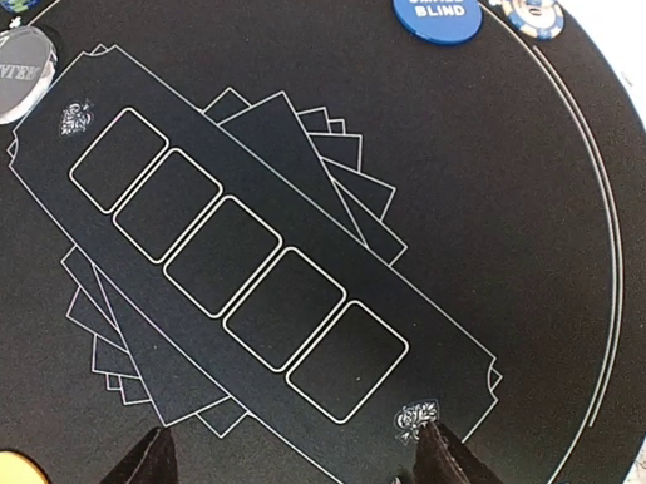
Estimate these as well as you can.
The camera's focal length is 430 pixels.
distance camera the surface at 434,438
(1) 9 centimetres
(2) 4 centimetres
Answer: (1)
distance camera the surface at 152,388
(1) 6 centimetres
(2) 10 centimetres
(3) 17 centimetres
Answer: (3)
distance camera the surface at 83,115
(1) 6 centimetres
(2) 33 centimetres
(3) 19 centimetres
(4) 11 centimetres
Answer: (3)
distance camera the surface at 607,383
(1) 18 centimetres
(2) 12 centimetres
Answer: (1)
